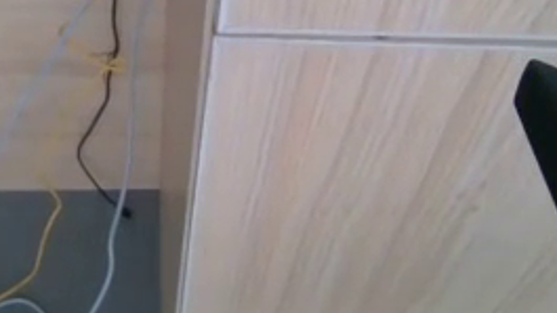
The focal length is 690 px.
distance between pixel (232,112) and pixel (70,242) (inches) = 33.3
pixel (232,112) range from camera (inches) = 16.9
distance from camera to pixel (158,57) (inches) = 40.9
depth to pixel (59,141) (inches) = 45.5
